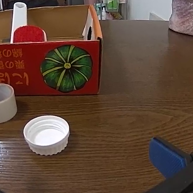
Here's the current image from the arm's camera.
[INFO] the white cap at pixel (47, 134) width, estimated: 0.041 m.
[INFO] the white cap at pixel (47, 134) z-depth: 0.201 m.
